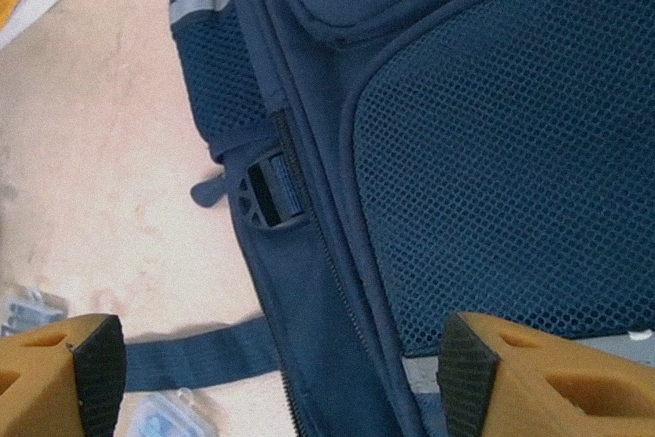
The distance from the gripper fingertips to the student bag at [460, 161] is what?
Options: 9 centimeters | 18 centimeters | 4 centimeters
9 centimeters
